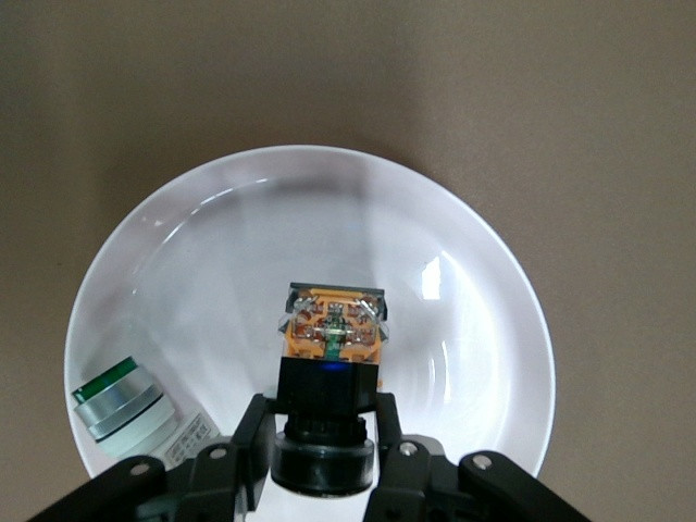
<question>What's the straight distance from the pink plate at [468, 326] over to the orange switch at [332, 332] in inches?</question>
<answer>2.2 in</answer>
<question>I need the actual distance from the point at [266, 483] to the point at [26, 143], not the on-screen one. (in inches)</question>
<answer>6.7 in</answer>
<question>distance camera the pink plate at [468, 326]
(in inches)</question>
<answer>6.6 in</answer>
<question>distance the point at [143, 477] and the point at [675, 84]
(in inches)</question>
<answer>8.5 in</answer>
